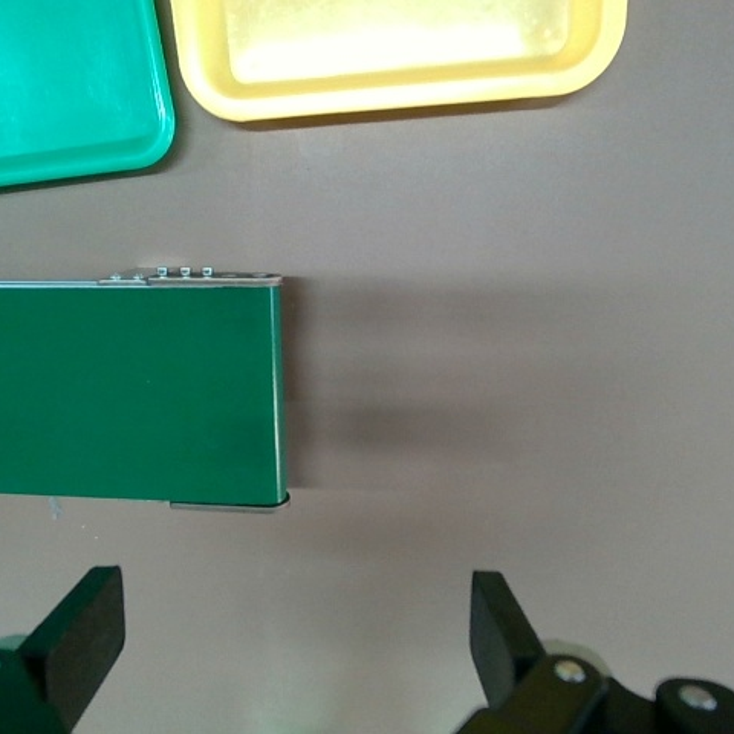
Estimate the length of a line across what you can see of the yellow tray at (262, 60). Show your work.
Physical size ≈ 25.7 cm
Edge pixels: (179, 60), (610, 60)
Size in the image = 610 - 179 = 431 px
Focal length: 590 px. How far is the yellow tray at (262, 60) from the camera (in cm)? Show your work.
Distance from the camera = focal length · physical size / size in the image = 590 · 25.7 / 431 = 35.2 cm
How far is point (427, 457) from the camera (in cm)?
45.4
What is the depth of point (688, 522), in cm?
45.0
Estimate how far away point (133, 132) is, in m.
0.402
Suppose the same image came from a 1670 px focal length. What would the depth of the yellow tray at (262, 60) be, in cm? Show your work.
Distance from the camera = focal length · physical size / size in the image = 1670 · 25.7 / 431 = 99.6 cm
